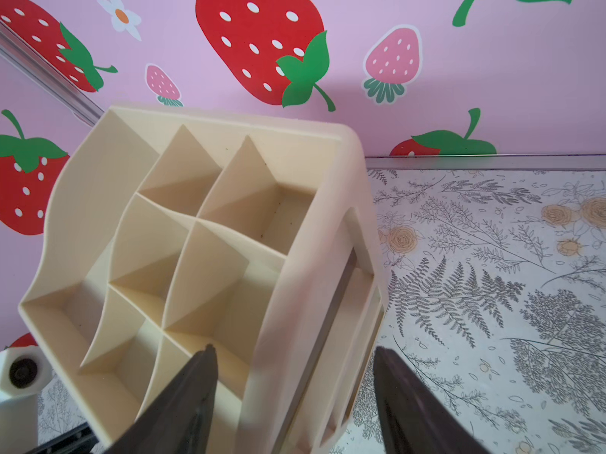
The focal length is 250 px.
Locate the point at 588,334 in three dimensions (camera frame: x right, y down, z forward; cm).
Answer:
(28.4, 10.0, 26.8)

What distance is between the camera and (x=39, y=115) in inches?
19.62

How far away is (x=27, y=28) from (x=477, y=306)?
2.683ft

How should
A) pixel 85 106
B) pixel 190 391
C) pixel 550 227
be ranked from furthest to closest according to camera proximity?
pixel 85 106 → pixel 550 227 → pixel 190 391

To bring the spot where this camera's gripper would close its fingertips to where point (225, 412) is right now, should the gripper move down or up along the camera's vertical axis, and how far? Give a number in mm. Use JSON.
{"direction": "down", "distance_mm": 33}

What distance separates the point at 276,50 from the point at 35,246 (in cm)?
61.6

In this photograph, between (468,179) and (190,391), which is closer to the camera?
(190,391)

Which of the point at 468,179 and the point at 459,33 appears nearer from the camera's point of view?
the point at 459,33

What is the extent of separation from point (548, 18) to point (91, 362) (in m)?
0.46

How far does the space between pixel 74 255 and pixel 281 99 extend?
34.2 centimetres

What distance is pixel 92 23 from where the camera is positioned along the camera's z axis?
38.2 cm

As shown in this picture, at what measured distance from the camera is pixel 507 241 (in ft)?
1.06

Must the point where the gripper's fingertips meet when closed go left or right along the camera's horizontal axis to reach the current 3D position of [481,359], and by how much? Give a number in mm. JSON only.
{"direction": "right", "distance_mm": 196}

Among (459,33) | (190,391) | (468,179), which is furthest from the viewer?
(468,179)

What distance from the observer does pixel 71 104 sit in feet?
1.75

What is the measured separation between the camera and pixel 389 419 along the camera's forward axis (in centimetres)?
8.2

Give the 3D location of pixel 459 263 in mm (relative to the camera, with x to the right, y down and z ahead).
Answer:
(196, 43, 332)

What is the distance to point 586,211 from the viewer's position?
310 mm

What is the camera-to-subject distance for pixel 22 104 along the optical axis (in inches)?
18.70

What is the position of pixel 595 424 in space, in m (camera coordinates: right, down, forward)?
(0.262, 0.166, 0.243)

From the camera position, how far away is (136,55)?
41.6 cm

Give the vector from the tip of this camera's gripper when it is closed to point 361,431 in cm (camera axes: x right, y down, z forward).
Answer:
(6.9, 16.7, 19.8)

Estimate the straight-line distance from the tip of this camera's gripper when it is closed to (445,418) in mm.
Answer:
50

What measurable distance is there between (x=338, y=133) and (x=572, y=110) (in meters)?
0.37

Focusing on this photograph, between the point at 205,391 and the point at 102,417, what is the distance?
0.350 feet

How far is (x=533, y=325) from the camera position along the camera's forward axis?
284mm

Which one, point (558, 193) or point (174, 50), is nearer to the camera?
point (558, 193)
